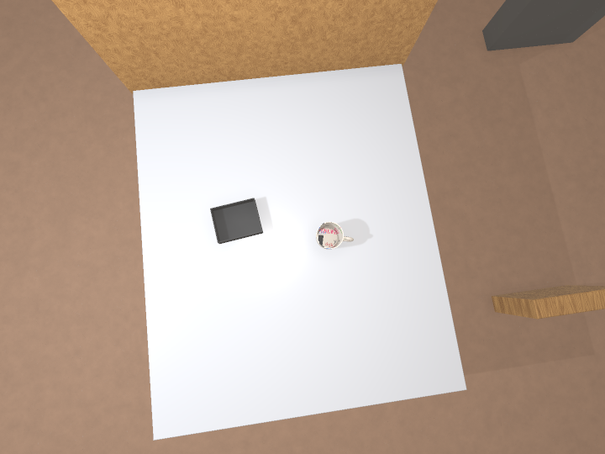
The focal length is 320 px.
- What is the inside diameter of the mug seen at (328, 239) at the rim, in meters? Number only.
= 0.081
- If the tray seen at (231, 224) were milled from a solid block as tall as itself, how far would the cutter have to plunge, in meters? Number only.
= 0.030
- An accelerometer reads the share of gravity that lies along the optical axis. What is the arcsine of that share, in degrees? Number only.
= 81
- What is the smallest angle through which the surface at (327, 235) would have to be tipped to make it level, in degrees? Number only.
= 0
